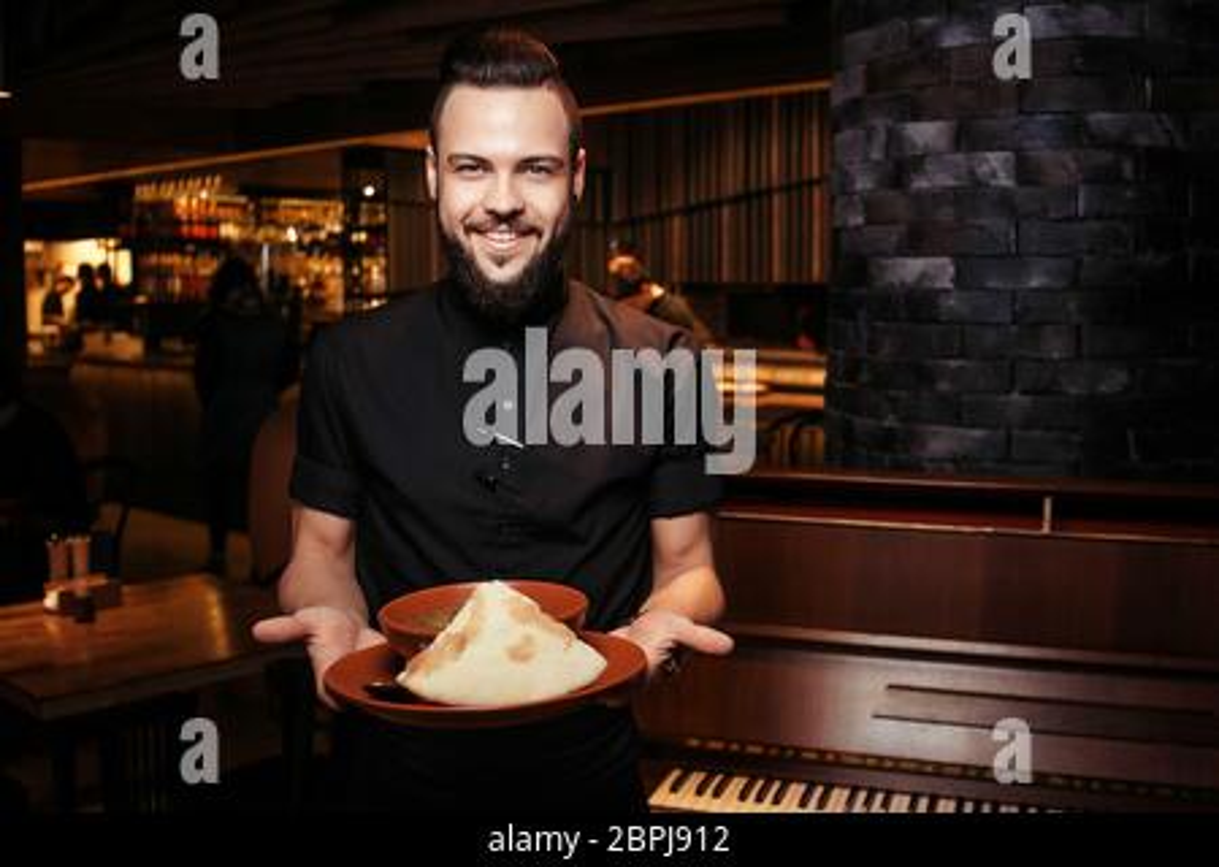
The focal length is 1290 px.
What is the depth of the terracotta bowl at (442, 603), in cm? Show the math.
Edge pixels: (380, 629), (586, 596)
Actual span ≈ 25.1 cm
Span in the image = sqrt((586 - 380)^2 + (629 - 596)^2) = 209 px
Distance from the camera = focal length * actual span / span in the image = 1290 * 25.1 / 209 = 154.9 cm
